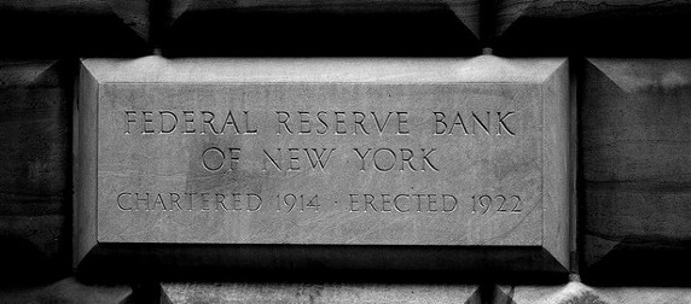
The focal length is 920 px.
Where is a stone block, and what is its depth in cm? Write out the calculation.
Location: (329, 161)
Edge pixels: (79, 153), (572, 168)
Apparent size = √((572 - 79)² + (168 - 153)²) = 493 px
True size ≈ 148.0 cm
Depth = focal length × true size / apparent size = 920 × 148.0 / 493 = 276.2 cm
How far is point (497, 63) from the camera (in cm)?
275.0
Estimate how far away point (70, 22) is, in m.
2.772
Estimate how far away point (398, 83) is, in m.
2.739
